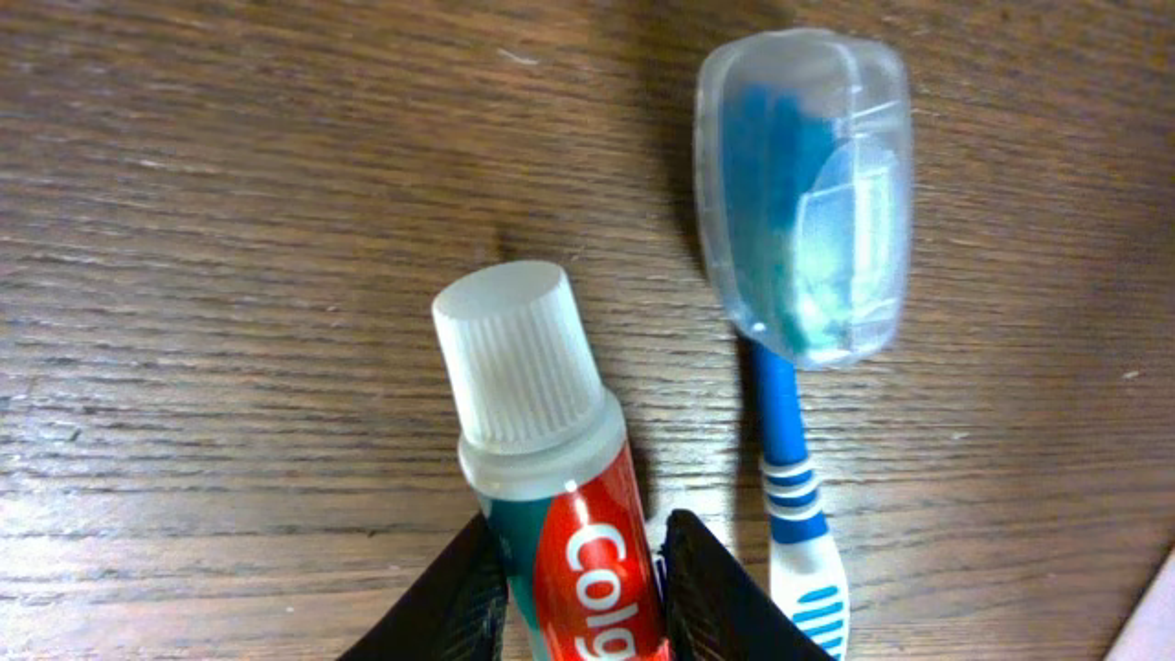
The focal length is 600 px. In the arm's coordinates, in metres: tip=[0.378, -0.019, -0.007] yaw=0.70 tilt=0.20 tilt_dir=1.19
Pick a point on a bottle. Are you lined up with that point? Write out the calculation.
Bottle: at (544, 456)
Going straight down, the gripper lands at: (583, 542)
Error right in the image ≈ -0.008 m
Error up in the image ≈ 0.025 m
Image right, in the arm's axes = (cos(yaw), sin(yaw)) = (cos(0.70), sin(0.70)) = (0.765, 0.644)
Image up, in the arm's axes = (-sin(yaw), cos(yaw)) = (-0.644, 0.765)
Move = error right · image right + error up · image up = -0.008 · (0.765, 0.644) + 0.025 · (-0.644, 0.765) = (-0.022, 0.014) m
Target = tip + move = (0.378, -0.019) + (-0.022, 0.014) = (0.356, -0.005) m
Length of the move = √((-0.022)² + 0.014²) = 0.026 m
Lined up (within 0.02 m)? 0.026 ≥ 0.02, so no
